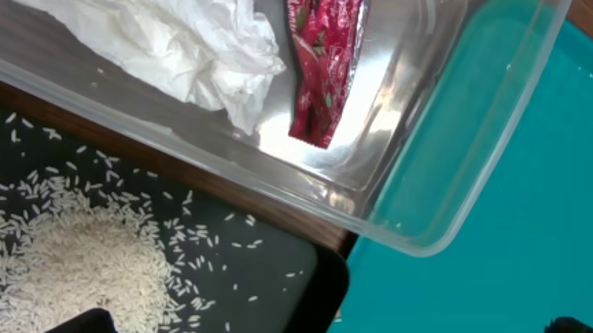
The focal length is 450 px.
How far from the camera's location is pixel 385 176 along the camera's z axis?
0.321m

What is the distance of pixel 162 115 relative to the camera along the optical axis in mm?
280

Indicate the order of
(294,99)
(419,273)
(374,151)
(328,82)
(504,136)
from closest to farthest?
(504,136) < (328,82) < (294,99) < (374,151) < (419,273)

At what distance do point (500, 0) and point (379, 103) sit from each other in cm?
11.3

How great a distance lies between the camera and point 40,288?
28.4 cm

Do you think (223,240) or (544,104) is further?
(544,104)

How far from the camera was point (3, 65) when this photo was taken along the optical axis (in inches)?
10.16

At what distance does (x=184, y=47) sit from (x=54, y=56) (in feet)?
0.249

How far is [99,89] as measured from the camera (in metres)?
0.270

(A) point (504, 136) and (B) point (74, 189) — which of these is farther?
(B) point (74, 189)

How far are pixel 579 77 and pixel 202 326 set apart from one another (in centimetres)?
35.1

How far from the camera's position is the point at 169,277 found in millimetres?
300

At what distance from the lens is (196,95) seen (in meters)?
0.264

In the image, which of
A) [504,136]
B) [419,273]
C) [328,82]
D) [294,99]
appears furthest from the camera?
[419,273]

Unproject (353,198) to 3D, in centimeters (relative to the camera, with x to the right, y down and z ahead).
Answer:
(4.1, 2.3, 31.8)

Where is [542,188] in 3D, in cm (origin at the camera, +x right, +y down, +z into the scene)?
(20.6, 1.8, 35.5)

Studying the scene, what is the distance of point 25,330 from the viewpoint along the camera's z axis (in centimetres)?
28.6

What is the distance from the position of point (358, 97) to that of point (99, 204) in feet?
0.595

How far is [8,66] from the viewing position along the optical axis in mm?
259

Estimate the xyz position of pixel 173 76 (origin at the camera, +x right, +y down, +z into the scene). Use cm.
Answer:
(-6.9, -5.1, 25.9)

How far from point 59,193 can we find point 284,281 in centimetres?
15.4

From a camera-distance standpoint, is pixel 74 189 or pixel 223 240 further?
pixel 223 240

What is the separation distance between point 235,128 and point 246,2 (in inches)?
3.04
